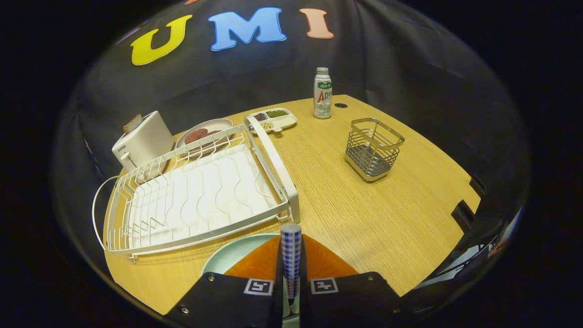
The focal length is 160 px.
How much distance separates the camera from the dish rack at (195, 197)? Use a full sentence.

The estimated depth of the dish rack at (195, 197) from the camera is 0.287 meters.

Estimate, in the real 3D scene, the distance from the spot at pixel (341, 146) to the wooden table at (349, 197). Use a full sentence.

The Euclidean distance from the spot at pixel (341, 146) to the wooden table at (349, 197) measures 0.174 meters.

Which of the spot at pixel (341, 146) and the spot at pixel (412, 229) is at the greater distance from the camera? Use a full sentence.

Of the spot at pixel (341, 146) and the spot at pixel (412, 229), the one sitting further away is the spot at pixel (341, 146).

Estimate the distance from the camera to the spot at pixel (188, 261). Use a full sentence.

The spot at pixel (188, 261) appears at a camera distance of 0.182 meters.

